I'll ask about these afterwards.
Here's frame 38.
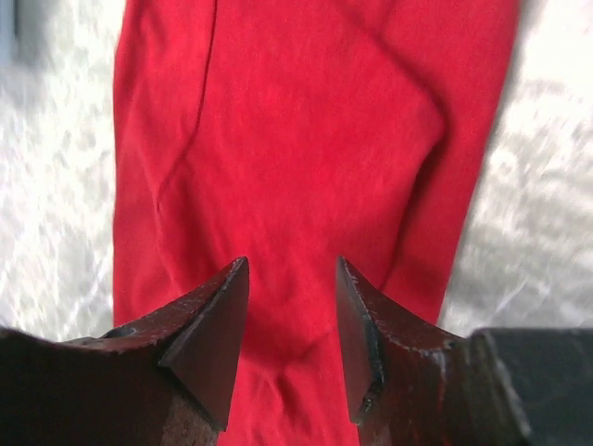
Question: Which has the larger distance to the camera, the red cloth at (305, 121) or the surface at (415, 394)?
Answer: The red cloth at (305, 121)

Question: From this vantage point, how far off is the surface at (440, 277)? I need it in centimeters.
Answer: ~16.1 centimeters

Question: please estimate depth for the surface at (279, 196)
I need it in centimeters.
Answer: ~19.3 centimeters

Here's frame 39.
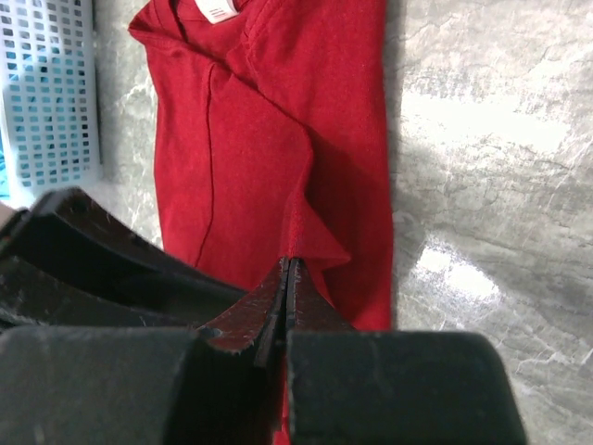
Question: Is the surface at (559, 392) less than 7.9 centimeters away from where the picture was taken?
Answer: Nope

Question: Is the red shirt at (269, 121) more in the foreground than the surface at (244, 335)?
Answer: Nope

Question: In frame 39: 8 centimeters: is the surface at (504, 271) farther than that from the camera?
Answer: Yep

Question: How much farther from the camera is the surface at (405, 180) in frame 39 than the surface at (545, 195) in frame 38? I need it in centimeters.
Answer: 3.3 centimeters

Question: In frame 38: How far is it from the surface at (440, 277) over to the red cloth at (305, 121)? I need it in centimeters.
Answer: ~9.7 centimeters

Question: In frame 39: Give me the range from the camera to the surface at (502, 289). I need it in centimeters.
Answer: ~14.8 centimeters

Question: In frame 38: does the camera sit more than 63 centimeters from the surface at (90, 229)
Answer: Nope

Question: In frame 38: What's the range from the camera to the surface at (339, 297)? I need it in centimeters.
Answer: ~13.4 centimeters

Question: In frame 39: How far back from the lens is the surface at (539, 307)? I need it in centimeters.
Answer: ~13.9 centimeters

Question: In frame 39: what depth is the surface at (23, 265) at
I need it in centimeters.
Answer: ~14.4 centimeters

